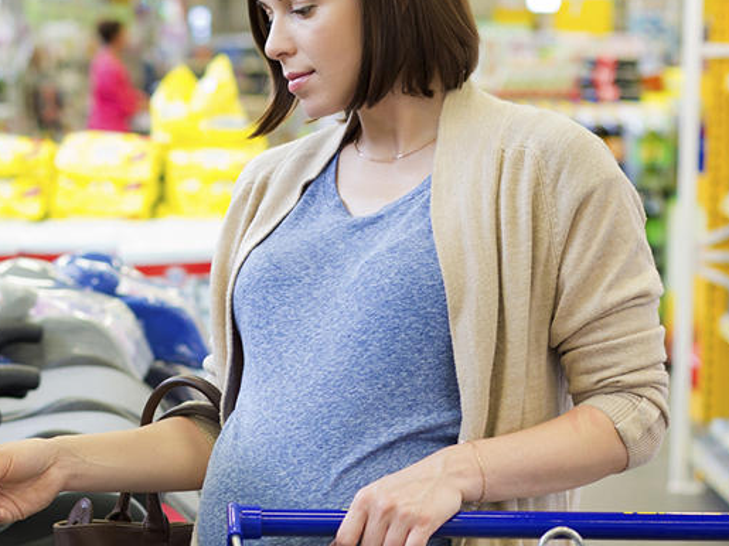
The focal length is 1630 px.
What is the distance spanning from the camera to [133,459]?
1813 millimetres

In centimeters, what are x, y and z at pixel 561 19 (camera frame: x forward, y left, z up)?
(1096, -129, 167)

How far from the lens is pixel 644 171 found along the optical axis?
8474mm

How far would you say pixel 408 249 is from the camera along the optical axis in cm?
161

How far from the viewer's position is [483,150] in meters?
1.62

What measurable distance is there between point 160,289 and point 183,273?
0.67 meters

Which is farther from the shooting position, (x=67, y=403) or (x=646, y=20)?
(x=646, y=20)

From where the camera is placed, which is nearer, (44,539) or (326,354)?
(326,354)

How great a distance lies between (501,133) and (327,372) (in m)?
0.29

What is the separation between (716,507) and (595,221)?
4.66m

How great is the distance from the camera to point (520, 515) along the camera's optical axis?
1.40 meters

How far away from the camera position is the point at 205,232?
519cm

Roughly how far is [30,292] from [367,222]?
221 centimetres

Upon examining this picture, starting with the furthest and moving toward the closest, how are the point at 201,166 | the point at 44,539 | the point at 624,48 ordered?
the point at 624,48
the point at 201,166
the point at 44,539

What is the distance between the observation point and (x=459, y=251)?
1.59 m

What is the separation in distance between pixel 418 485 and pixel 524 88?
7.19 metres

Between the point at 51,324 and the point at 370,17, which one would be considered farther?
the point at 51,324

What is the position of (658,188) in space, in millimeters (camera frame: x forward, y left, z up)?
(8505, -1506, 427)

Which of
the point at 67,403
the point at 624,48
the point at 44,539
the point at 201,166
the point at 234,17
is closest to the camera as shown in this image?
the point at 44,539

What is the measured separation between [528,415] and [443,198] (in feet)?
0.76

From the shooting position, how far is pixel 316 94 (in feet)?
5.45

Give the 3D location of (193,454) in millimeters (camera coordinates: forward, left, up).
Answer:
(1861, 197, -209)

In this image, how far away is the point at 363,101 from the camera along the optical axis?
166cm
